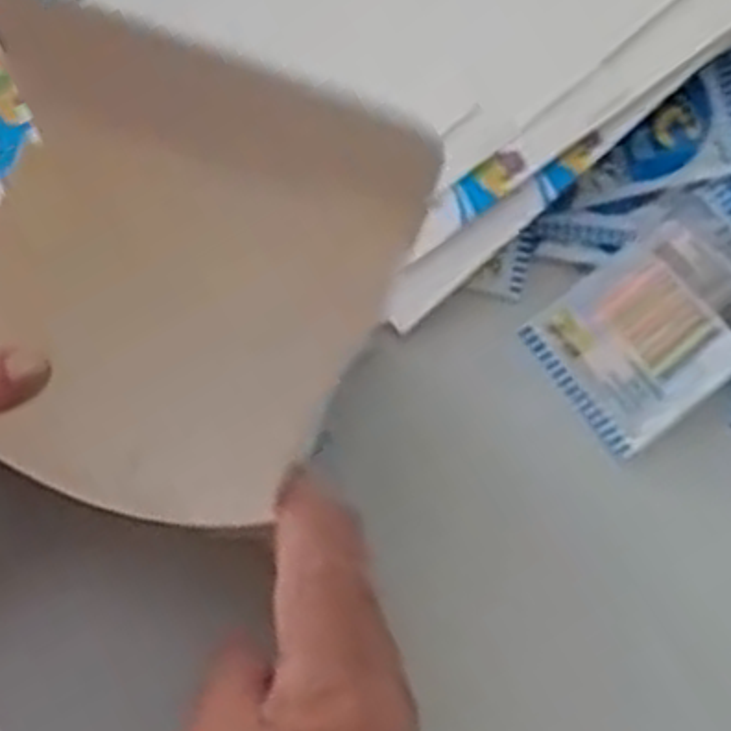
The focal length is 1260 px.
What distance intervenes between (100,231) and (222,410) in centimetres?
9.0

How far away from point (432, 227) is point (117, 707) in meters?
0.22

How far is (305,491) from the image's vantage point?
1.325ft

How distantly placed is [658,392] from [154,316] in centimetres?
19.9

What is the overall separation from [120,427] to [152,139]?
117mm

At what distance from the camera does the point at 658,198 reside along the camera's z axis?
0.51m

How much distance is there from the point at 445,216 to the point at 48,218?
166 millimetres

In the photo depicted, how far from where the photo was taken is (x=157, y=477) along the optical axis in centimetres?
47.5

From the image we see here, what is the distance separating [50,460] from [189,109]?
0.14 metres

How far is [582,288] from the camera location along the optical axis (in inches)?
20.32

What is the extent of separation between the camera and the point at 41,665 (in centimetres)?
43.2

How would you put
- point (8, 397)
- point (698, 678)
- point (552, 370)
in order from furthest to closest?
point (698, 678), point (552, 370), point (8, 397)

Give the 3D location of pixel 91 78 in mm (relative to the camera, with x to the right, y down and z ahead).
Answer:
(-82, -86, 366)

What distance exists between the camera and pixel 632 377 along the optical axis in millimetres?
502

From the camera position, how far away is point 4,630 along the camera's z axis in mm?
431

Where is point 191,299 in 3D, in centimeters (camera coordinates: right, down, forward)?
(-6.1, -2.3, 43.5)

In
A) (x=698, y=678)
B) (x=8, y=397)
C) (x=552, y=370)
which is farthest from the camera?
(x=698, y=678)

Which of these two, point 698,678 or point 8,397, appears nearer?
point 8,397

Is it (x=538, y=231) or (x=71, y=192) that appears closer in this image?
(x=71, y=192)

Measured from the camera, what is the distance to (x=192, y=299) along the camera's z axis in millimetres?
436

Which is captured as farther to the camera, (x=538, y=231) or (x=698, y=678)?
(x=698, y=678)

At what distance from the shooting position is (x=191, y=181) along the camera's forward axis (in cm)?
40.7

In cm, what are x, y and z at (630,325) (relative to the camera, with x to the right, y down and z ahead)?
(10.4, -1.6, 50.9)
